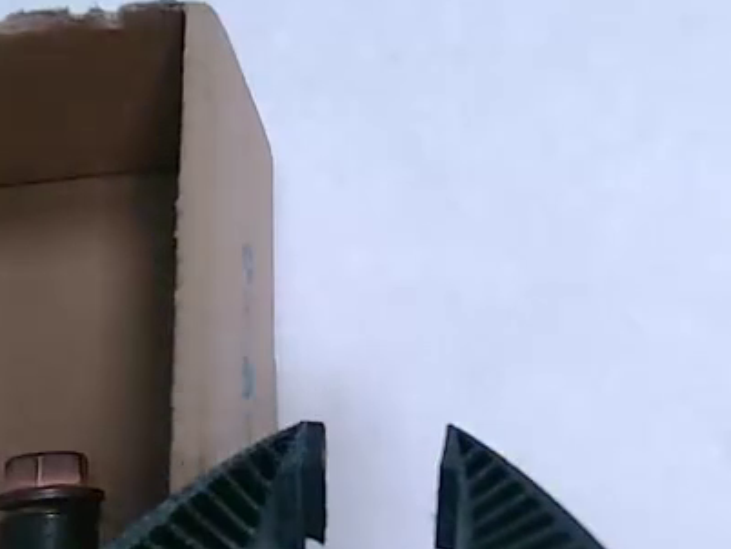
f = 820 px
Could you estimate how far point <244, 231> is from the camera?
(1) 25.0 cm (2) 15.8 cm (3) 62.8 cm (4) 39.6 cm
2

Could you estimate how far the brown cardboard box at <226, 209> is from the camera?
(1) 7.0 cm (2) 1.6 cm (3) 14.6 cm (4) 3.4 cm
3

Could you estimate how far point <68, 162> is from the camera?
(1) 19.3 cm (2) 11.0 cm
1

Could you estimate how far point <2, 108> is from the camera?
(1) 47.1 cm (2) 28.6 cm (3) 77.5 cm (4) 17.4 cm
4

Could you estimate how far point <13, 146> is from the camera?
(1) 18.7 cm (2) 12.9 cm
1

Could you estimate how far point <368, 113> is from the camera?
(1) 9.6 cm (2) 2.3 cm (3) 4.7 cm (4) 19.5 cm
4

